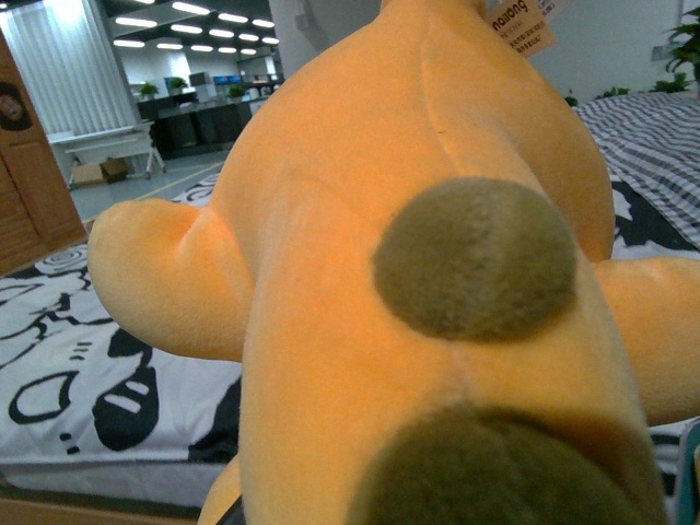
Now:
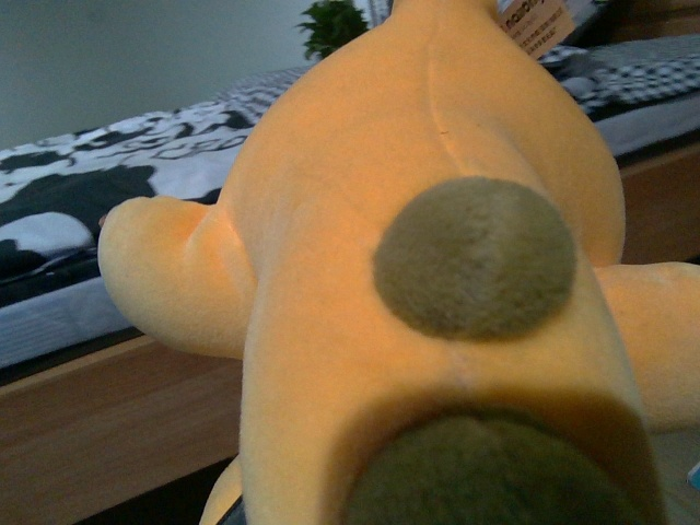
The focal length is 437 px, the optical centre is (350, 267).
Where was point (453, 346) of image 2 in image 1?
moved
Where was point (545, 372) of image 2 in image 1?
moved
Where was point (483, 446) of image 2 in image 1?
on the gripper
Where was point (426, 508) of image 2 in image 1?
on the gripper
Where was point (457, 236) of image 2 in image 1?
moved
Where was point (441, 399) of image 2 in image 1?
moved
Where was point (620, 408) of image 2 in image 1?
on the gripper
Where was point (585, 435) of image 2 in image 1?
on the gripper
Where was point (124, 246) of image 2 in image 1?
moved
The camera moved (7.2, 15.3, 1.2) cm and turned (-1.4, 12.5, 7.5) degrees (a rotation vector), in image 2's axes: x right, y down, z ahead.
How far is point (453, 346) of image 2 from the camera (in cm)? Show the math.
Match in image 1: it moved, so can't triangulate
Estimated depth ~ 7.3 cm
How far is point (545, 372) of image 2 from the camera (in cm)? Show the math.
Match in image 1: it moved, so can't triangulate
Estimated depth ~ 7.2 cm
